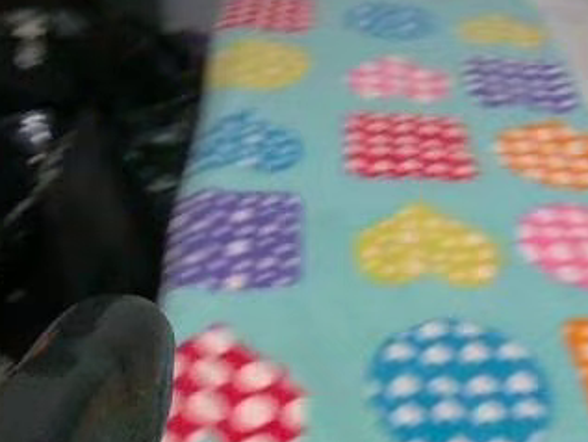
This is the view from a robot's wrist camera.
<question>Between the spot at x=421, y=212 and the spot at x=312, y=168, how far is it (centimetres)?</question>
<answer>~12.2 cm</answer>
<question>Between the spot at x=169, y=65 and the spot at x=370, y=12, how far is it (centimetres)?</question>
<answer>~31.0 cm</answer>
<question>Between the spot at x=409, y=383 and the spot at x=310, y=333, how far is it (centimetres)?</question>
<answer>~8.5 cm</answer>
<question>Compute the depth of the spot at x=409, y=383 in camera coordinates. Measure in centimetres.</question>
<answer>~51.9 cm</answer>
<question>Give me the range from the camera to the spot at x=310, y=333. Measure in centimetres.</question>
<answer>~56.0 cm</answer>
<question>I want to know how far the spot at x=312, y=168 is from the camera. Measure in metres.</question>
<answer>~0.752 m</answer>
